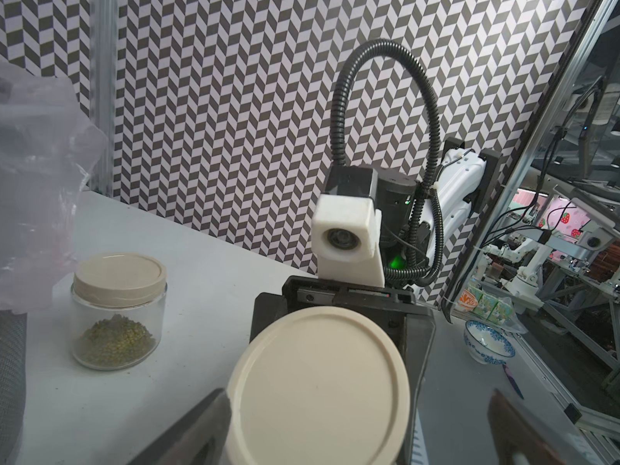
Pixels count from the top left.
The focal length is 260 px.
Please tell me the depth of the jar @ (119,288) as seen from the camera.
10.7 inches
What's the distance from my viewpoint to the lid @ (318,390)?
4.6 inches
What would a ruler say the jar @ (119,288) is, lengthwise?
5.0 inches
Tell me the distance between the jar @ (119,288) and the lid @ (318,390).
10.7 inches
